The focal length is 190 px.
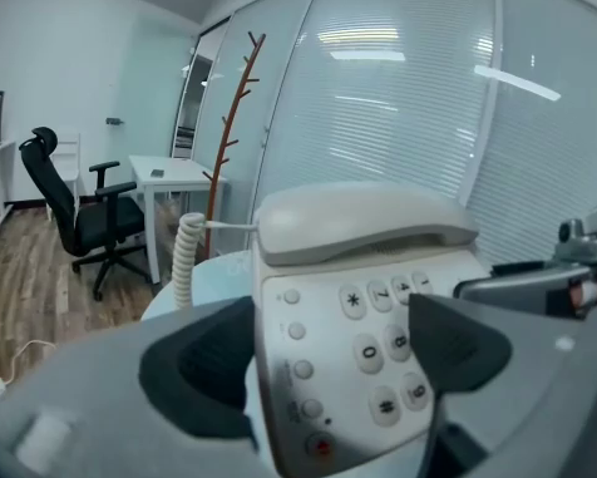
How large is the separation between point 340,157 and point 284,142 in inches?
15.10

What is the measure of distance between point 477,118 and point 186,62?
10.428 feet

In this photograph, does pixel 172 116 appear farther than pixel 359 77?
Yes

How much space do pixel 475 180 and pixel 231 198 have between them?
150.4 centimetres

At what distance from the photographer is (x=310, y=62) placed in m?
0.79

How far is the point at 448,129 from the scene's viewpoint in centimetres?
52.3

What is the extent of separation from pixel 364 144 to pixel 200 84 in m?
3.00

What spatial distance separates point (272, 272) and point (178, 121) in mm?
3069

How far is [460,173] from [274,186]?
3.217 feet

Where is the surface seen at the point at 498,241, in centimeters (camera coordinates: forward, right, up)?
(51.3, 77.9, -4.8)

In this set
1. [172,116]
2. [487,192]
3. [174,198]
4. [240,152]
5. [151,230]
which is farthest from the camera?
[174,198]

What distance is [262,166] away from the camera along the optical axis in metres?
1.15

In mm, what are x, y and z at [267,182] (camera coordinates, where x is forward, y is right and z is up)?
(1151, -199, 350)

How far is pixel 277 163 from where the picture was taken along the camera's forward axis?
107.1cm

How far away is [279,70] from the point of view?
3.013 feet

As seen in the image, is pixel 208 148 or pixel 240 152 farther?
pixel 208 148

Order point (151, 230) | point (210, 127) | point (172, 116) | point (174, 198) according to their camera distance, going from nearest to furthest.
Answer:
point (151, 230) → point (210, 127) → point (172, 116) → point (174, 198)

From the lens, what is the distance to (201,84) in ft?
7.19

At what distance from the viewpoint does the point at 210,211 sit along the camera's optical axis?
1.13m

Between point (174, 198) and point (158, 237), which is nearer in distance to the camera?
point (158, 237)

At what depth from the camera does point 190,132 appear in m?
2.51

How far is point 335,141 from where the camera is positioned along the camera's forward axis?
826 mm

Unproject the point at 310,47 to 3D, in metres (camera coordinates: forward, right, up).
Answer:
(0.756, 0.033, 1.101)
